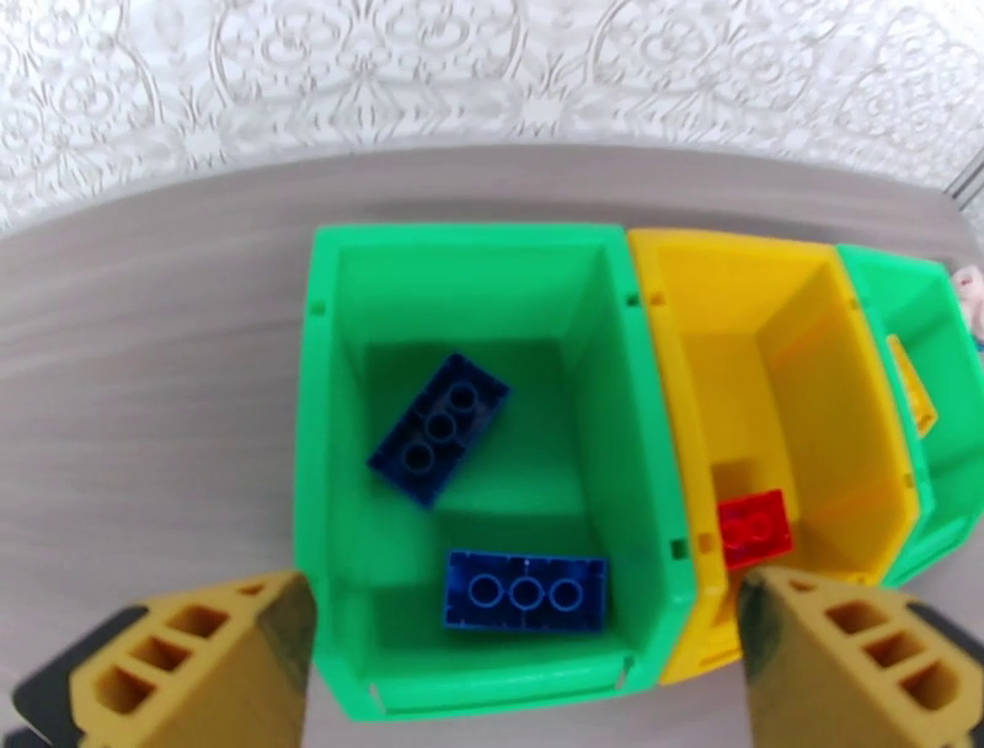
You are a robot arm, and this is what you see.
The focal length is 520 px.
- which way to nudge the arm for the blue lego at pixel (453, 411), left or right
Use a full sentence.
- To reach the blue lego at pixel (453, 411), the hand has to go left.
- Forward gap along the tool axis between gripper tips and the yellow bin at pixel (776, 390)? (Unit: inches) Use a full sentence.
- Only counting the approach direction, the yellow bin at pixel (776, 390) is forward of the fingertip plane by 6.5 in.
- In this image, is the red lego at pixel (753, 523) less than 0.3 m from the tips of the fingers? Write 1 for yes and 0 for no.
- 1
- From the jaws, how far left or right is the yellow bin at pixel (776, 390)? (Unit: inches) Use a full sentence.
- The left/right gap between the gripper fingers and the yellow bin at pixel (776, 390) measures 5.7 in right.
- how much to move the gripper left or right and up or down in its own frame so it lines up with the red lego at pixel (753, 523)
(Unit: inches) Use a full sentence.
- The sideways and vertical offset from the gripper's axis to the red lego at pixel (753, 523) is 4.2 in right and 3.1 in down.
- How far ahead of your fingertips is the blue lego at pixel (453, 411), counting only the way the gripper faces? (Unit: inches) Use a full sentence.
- Counting only the direction the gripper points, the blue lego at pixel (453, 411) is ahead of the jaw tips by 4.7 in.
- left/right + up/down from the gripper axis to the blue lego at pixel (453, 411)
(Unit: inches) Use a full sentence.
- The alignment correction needed for the blue lego at pixel (453, 411) in the tool frame is 1.1 in left and 1.3 in down.
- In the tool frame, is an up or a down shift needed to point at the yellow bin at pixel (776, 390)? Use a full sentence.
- For pointing at the yellow bin at pixel (776, 390), the required vertical shift in the end effector's frame is down.
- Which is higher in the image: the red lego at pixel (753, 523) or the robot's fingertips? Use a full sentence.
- The red lego at pixel (753, 523) is higher in the image.
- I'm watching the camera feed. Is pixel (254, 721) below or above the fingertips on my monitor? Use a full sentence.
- Pixel (254, 721) appears below the fingertips in the photo.
